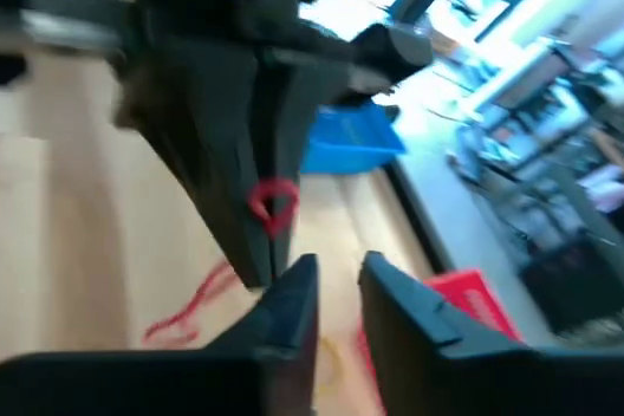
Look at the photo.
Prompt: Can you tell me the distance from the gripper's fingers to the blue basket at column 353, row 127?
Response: around 0.390 m

